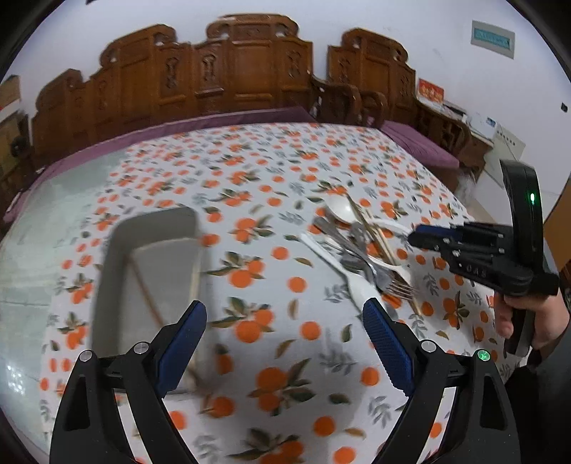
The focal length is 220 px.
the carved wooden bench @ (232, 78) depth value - 940mm
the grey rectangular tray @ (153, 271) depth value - 240mm
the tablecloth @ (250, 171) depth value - 403mm
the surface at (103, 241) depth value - 266mm
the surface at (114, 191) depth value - 355mm
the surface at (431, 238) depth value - 194mm
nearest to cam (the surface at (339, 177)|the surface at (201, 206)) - the surface at (201, 206)
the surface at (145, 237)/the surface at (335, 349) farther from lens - the surface at (145, 237)
